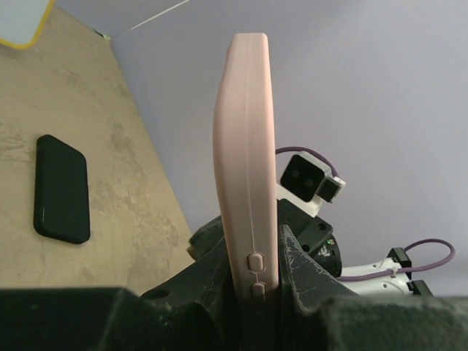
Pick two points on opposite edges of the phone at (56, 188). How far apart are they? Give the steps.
Real size: about 7.2 cm
Edge pixels: (35, 188), (88, 190)
Size in pixels = sqrt((88 - 35)^2 + (190 - 188)^2) = 53 px
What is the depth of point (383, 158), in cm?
78.1
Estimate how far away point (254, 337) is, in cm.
9.5
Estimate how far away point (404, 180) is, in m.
0.779
